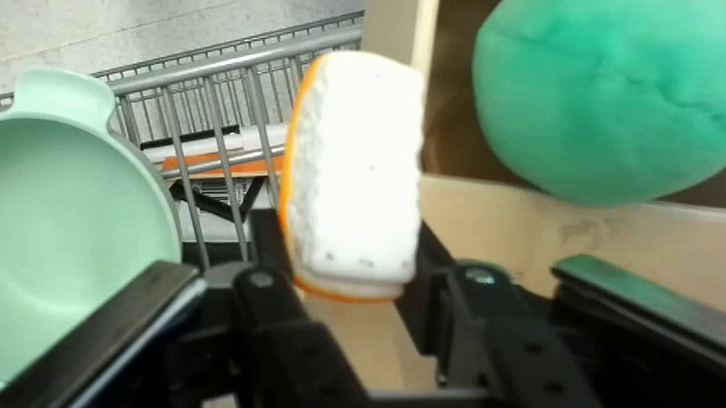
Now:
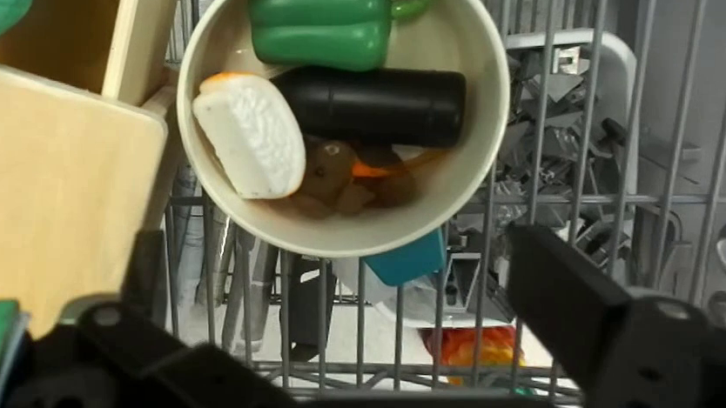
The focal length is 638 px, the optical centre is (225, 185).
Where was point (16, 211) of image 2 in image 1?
hidden
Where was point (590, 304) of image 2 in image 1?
on the gripper
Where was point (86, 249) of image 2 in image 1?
out of view
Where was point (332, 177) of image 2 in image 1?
out of view
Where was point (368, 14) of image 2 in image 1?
out of view
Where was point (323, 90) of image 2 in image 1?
out of view
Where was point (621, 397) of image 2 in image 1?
on the gripper
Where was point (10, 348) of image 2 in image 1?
on the gripper
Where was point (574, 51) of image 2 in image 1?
out of view
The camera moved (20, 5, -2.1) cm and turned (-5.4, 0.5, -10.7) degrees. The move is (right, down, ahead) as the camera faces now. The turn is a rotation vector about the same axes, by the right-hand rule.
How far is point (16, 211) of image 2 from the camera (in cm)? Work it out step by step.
In image 1: hidden, so can't triangulate
Depth ~ 22.1 cm
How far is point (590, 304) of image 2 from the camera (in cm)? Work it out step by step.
In image 1: it moves with the camera, so can't triangulate
Depth ~ 12.8 cm
